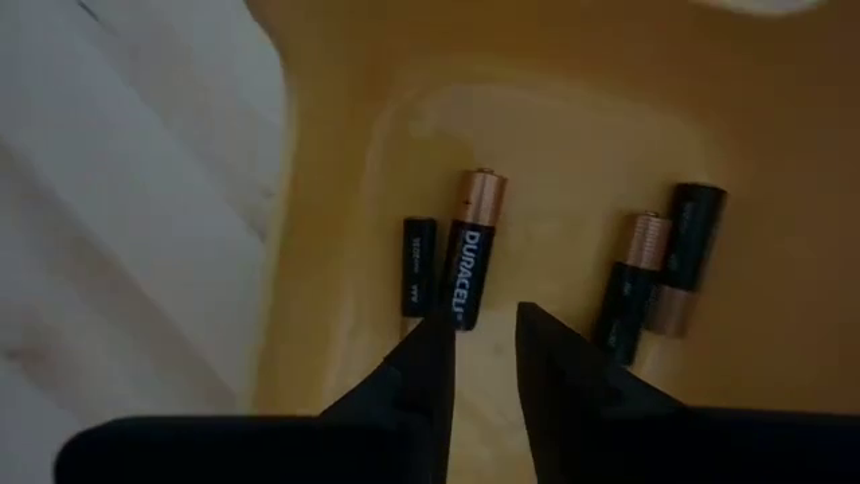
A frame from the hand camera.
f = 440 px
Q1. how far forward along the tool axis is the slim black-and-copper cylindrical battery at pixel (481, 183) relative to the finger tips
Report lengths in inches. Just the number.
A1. 1.4

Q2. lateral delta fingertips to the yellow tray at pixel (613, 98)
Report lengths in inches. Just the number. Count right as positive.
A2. +1.8

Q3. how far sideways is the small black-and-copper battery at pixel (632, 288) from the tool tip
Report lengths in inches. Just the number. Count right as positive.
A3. +2.0

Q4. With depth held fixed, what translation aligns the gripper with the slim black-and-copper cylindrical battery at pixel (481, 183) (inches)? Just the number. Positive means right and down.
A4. [+0.2, -1.0]

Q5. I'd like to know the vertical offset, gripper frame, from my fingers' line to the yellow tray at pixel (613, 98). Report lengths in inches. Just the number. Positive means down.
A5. -2.0

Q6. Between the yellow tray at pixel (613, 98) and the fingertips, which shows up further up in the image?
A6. the yellow tray at pixel (613, 98)

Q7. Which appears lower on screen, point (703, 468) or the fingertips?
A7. point (703, 468)

